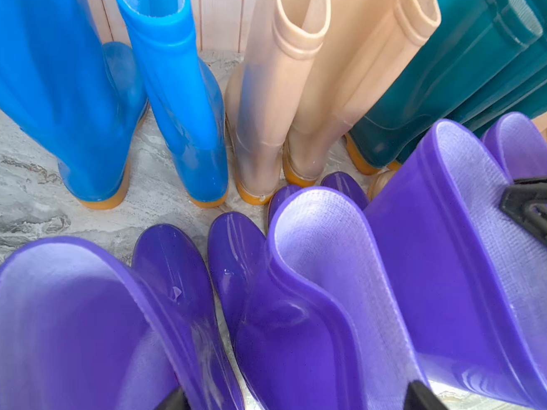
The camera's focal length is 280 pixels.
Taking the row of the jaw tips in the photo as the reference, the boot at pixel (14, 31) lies above it.
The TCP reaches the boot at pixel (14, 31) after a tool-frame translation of 16.7 centimeters to the left, 11.5 centimeters up and 13.5 centimeters forward.
